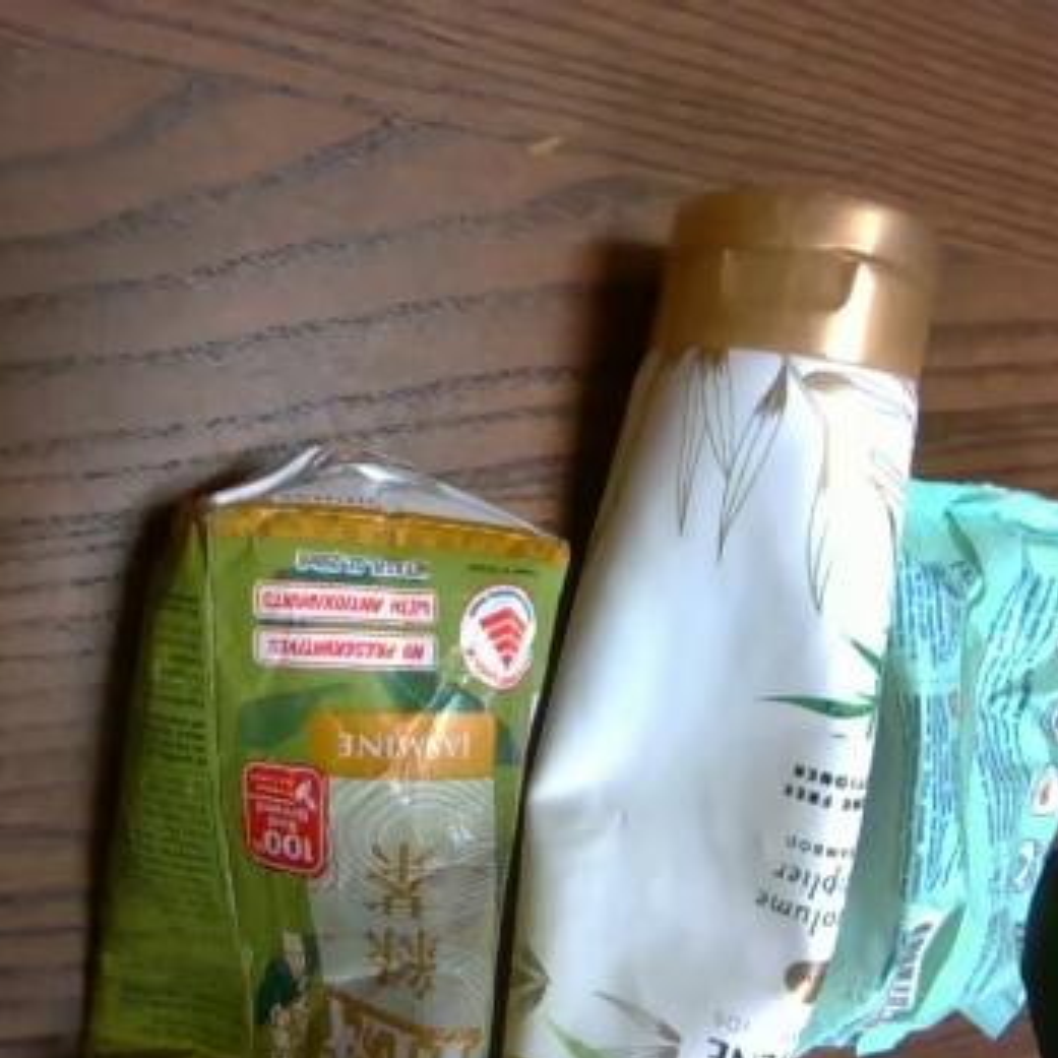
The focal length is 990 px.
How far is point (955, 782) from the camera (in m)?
0.197
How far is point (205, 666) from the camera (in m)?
0.134
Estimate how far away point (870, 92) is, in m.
0.226
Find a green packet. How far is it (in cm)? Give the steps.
Location: (358, 589)
Edges: (125, 760), (513, 821)
Span in pixels = √((513 − 125)² + (821 − 760)²) = 393 px
True span ≈ 5.8 cm
Depth = focal length × true span ÷ span in pixels = 990 × 5.8 ÷ 393 = 14.6 cm
